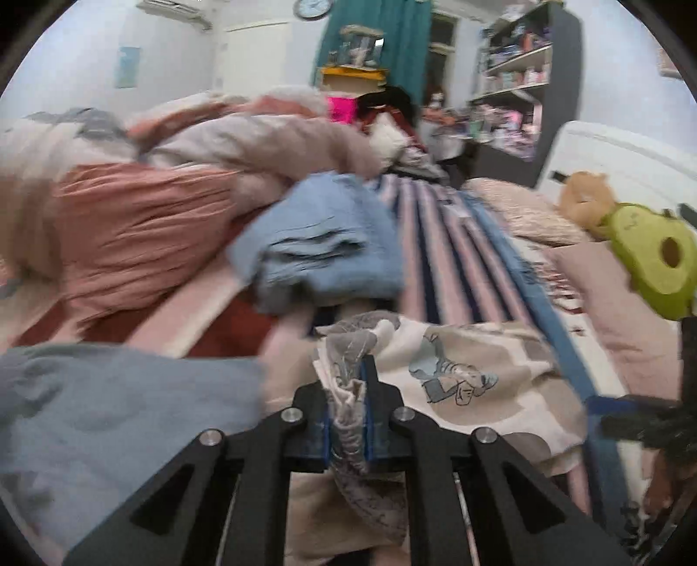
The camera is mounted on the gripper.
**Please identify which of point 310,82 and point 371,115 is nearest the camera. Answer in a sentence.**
In the comparison between point 310,82 and point 371,115, the closer to the camera is point 371,115.

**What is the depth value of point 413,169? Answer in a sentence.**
Measured from the camera, point 413,169 is 1.72 metres away.

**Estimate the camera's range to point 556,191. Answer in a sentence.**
The distance from the camera to point 556,191 is 0.96 metres.

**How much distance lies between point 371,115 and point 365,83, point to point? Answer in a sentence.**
Measured in 3D, the distance from point 371,115 to point 365,83 is 0.87 metres.

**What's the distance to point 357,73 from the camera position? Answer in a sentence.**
The range from the camera to point 357,73 is 1.92 metres.

